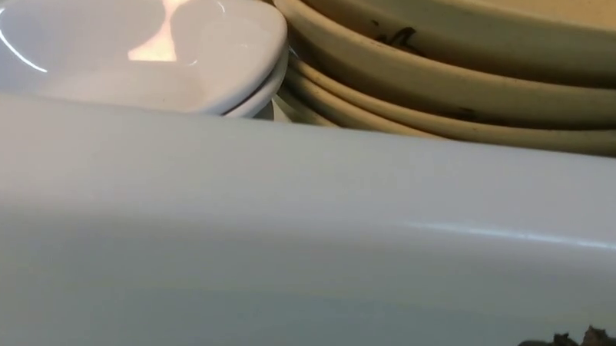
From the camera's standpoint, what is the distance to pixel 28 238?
13.9cm

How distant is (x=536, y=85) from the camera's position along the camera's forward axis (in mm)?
226

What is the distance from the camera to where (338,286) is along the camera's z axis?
0.151 metres

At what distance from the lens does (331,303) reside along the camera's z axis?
156 mm

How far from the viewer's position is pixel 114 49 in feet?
1.010

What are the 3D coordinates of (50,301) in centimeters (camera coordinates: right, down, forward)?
(-6.0, 3.0, 16.2)

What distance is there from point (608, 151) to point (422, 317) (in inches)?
4.76

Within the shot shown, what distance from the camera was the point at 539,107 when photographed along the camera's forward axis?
0.759 ft

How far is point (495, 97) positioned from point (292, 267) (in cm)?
11.5

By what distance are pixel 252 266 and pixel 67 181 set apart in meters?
0.041

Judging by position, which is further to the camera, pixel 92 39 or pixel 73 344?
pixel 92 39

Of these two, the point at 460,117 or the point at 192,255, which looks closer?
the point at 192,255

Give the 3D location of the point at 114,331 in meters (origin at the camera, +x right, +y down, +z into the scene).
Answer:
(-0.048, 0.039, 0.170)

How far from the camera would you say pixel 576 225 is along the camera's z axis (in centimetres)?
14.2

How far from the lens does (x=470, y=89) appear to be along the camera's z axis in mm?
230

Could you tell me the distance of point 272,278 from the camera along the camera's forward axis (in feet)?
0.491

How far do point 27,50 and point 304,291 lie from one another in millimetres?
200

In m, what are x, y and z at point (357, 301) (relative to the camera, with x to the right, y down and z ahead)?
(0.011, 0.029, 0.155)

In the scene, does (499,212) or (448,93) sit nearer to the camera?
(499,212)

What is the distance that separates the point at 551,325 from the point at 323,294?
0.053 m

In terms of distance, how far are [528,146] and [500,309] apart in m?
0.099
